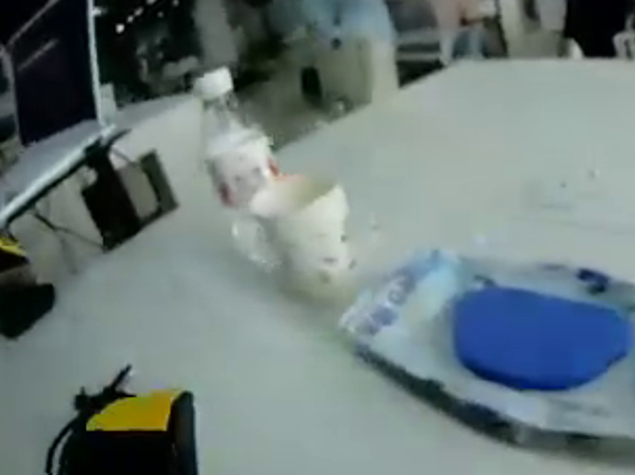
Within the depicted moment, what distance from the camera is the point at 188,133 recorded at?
1.89 m

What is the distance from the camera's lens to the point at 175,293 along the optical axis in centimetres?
42.0

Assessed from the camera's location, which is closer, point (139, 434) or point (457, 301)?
point (139, 434)

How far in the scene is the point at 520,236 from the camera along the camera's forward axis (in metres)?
0.32

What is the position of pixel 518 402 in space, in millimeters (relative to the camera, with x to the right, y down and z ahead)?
(91, 81, 187)

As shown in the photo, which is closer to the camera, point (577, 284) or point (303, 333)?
point (577, 284)

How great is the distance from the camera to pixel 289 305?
1.128 ft

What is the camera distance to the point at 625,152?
14.59 inches

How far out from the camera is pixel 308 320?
0.32m

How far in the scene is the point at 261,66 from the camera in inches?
202.52

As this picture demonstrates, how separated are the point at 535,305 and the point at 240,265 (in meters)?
0.28

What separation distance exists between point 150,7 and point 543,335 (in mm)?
5419

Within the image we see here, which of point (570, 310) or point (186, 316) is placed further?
point (186, 316)

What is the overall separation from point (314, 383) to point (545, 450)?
141 millimetres

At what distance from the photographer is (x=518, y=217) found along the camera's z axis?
34.1 centimetres

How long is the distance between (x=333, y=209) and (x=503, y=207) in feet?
0.53

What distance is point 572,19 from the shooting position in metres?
1.87

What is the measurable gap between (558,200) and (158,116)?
1800 millimetres

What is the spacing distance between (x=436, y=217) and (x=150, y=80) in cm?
502.5

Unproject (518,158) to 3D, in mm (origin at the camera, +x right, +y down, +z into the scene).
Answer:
(211, -84, 433)

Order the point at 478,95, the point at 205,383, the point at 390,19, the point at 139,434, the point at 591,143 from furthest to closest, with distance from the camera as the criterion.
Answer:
1. the point at 390,19
2. the point at 478,95
3. the point at 591,143
4. the point at 205,383
5. the point at 139,434

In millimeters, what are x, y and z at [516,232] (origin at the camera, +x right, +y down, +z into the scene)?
(154, -3, 324)

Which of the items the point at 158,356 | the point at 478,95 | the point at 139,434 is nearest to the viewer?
the point at 139,434
